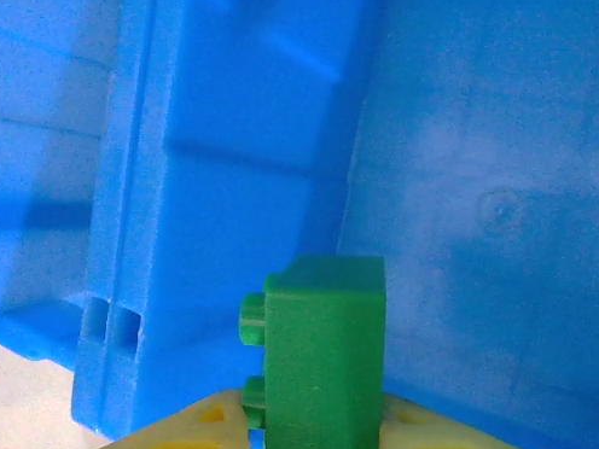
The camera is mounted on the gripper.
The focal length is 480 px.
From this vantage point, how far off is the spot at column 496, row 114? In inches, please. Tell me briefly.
Roughly 7.1 inches from the viewpoint.
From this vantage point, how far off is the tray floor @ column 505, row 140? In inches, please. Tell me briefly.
Roughly 7.0 inches from the viewpoint.
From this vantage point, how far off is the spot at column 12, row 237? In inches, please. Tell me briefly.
Roughly 9.4 inches from the viewpoint.
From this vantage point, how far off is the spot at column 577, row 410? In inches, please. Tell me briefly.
Roughly 6.5 inches from the viewpoint.
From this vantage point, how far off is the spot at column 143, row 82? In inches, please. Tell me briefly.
Roughly 4.6 inches from the viewpoint.
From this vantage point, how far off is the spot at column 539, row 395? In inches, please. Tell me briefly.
Roughly 6.8 inches from the viewpoint.
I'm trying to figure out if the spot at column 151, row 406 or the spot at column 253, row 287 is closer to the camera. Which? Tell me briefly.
The spot at column 151, row 406 sits closer.
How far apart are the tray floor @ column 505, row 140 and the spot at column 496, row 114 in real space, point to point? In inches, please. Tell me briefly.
Around 0.4 inches.
